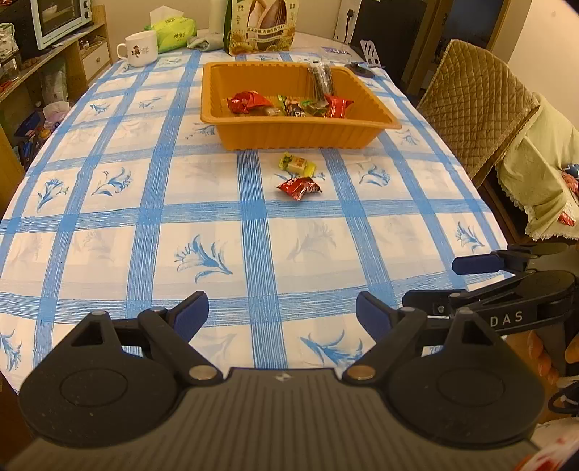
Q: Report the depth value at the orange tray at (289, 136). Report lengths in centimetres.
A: 34.5 centimetres
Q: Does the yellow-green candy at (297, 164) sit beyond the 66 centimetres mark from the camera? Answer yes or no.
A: No
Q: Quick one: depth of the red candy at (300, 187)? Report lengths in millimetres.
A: 311 millimetres
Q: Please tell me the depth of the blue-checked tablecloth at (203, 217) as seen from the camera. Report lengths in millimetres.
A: 288 millimetres
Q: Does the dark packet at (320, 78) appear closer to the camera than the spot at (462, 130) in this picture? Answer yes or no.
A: Yes
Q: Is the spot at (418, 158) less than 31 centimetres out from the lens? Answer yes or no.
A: No
